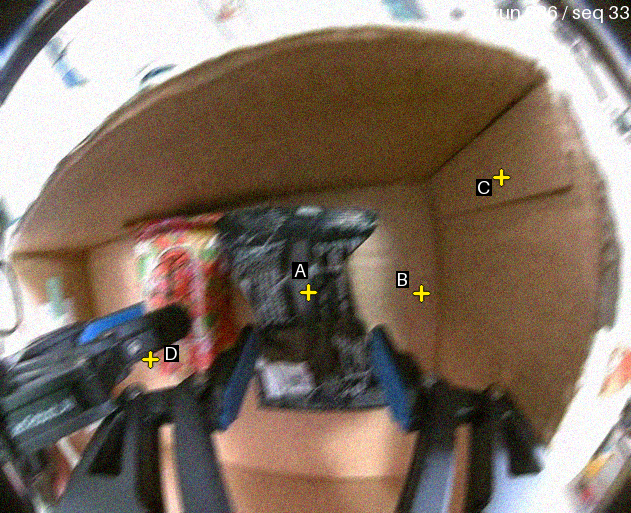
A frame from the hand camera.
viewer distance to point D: 15 cm
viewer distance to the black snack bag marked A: 10 cm
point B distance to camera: 11 cm
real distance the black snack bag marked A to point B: 6 cm
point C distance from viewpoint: 6 cm
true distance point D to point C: 24 cm
